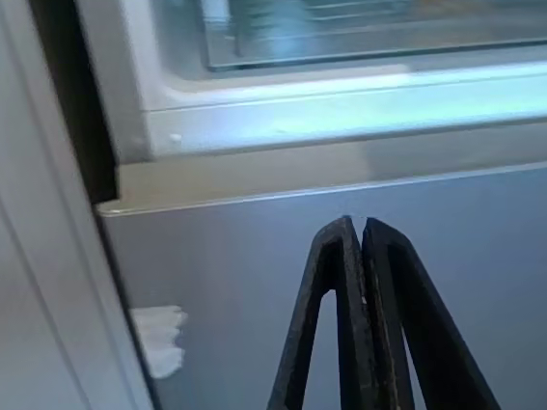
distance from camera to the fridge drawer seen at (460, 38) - 19.1 in
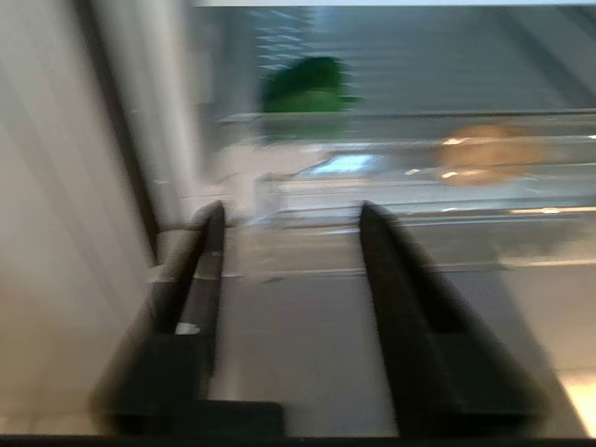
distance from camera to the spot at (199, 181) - 14.6 in
